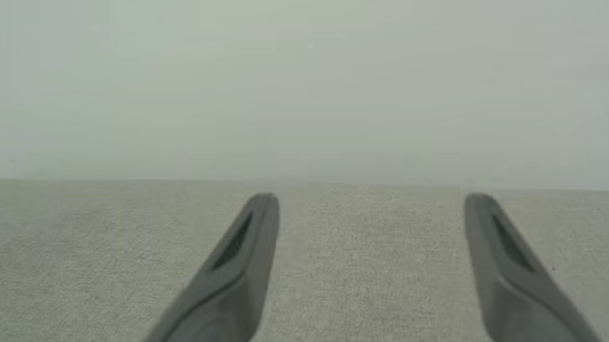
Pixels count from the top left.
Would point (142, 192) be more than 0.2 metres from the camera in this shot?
yes
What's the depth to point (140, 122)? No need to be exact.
0.75 metres
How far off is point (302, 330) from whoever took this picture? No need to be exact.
0.28 metres
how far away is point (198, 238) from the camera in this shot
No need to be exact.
0.40 metres
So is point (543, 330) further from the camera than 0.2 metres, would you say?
no
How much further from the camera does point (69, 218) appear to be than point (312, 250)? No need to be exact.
0.10 metres
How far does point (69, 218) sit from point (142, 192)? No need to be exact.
0.08 metres
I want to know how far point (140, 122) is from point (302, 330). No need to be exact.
0.55 metres
